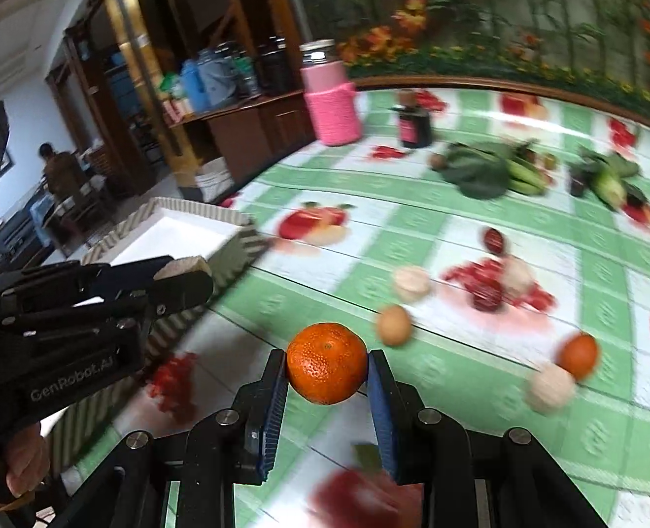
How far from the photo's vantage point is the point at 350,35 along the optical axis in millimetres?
1080

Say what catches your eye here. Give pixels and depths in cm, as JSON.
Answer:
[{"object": "glossy orange mandarin", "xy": [327, 369], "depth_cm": 10.3}]

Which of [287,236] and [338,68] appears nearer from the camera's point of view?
[287,236]

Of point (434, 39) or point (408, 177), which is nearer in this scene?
point (408, 177)

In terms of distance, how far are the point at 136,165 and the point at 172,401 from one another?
3.862 meters

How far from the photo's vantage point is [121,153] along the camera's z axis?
285.4 centimetres

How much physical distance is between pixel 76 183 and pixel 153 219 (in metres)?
3.002

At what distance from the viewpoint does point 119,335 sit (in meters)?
0.082

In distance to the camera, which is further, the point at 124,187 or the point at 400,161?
the point at 124,187

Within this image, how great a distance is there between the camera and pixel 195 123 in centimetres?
180.9

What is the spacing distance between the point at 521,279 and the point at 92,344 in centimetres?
24.3

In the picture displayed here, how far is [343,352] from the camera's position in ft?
0.349

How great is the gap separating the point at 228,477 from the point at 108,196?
12.369 feet

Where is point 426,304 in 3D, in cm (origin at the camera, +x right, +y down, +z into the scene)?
(7.5, 2.9, 21.5)

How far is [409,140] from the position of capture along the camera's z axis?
422 millimetres

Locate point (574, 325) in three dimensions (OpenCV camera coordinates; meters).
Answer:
(0.183, 0.041, 0.163)

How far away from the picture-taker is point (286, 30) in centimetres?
111.0

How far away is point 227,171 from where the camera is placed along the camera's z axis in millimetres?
1816
